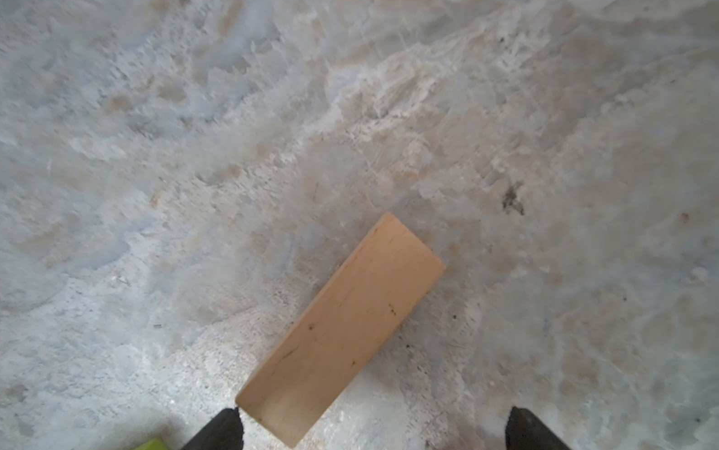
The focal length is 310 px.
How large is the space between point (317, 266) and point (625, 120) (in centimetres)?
11.7

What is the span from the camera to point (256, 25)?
0.343 ft

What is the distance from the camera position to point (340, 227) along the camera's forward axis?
0.350ft

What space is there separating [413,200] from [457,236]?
2.0 centimetres

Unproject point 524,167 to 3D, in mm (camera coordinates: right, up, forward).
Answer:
(58, 18, 106)

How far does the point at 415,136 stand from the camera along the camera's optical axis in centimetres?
10.5

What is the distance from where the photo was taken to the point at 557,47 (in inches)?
4.10

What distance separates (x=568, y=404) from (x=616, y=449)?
1.09 inches

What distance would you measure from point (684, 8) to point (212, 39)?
6.14 inches

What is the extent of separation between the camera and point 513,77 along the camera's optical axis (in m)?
0.105

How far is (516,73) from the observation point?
0.105 metres

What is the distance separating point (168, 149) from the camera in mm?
106

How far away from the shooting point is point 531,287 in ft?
0.351

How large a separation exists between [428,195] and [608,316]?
0.080 meters

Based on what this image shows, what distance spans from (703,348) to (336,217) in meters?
0.147

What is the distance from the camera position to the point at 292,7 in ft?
0.342

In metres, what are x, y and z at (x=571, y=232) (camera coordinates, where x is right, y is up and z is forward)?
(0.076, -0.003, 0.106)

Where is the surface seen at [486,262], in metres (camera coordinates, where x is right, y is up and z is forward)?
(0.046, -0.013, 0.107)
